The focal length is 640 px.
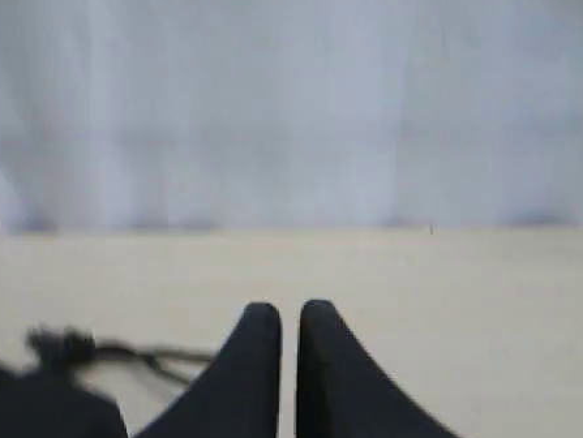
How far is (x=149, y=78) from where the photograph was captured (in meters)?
0.68

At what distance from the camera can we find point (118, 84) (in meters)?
0.69

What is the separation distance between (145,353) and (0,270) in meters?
0.21

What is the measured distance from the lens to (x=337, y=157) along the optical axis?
2.387 feet

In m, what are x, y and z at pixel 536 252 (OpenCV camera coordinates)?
(0.239, 0.032, 0.640)

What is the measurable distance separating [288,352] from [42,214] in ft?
1.21

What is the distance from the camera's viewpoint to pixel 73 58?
673 mm

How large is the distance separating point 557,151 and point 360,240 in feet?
0.82

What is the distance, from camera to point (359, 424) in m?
0.08

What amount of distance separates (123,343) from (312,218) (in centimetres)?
29.9

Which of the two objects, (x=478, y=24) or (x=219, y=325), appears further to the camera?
(x=478, y=24)

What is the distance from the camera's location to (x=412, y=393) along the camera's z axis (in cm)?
45.6

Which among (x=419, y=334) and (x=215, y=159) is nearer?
(x=419, y=334)

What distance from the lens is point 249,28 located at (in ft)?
2.16

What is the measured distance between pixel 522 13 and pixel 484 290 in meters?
0.29

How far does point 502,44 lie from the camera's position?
0.67 meters

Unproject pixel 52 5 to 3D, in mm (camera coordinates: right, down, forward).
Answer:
(-244, -218, 647)

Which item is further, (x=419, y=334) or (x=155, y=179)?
(x=155, y=179)

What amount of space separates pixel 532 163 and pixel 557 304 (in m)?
0.23

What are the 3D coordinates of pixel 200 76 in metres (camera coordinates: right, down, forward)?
(-0.098, -0.153, 0.682)

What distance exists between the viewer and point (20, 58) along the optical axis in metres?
0.67
